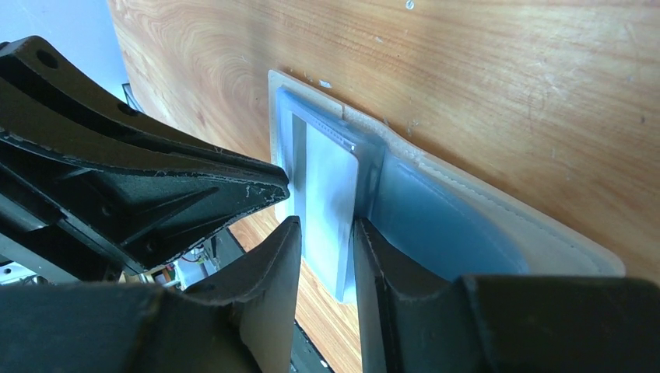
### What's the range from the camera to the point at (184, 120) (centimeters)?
36.4 centimeters

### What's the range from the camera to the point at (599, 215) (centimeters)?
8.0 centimeters

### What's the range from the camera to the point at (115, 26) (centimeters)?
50.4 centimeters

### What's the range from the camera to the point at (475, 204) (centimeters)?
10.4 centimeters

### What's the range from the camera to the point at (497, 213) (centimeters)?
9.9 centimeters

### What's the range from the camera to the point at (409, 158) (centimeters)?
12.0 centimeters

